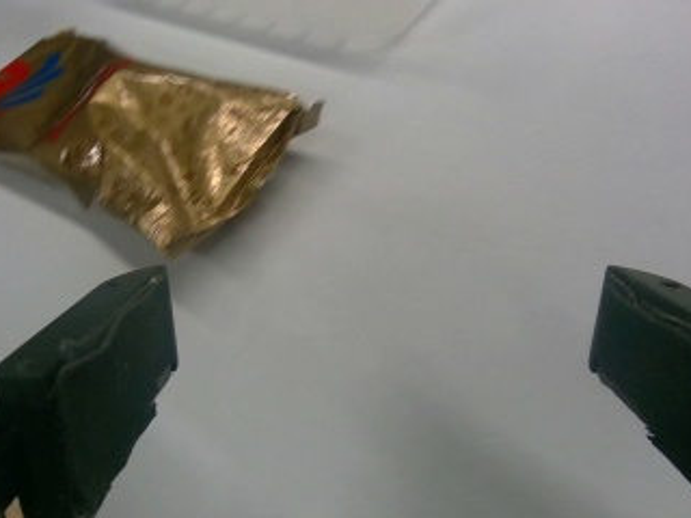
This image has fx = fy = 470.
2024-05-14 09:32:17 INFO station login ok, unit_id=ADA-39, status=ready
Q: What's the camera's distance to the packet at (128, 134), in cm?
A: 19.0
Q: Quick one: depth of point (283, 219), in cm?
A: 20.2
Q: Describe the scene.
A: A shiny gold wrapper with red and blue markings lies on a plain white or pale grey surface. Two dark gripper fingers reach in from the left and right edges. Part of a pale object with a ridged edge is blurred at the top.
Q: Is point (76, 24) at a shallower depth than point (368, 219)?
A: no
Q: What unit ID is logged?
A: The logged unit ID is ADA-39.
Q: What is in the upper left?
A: It is a crinkled gold packet with red and blue markings.
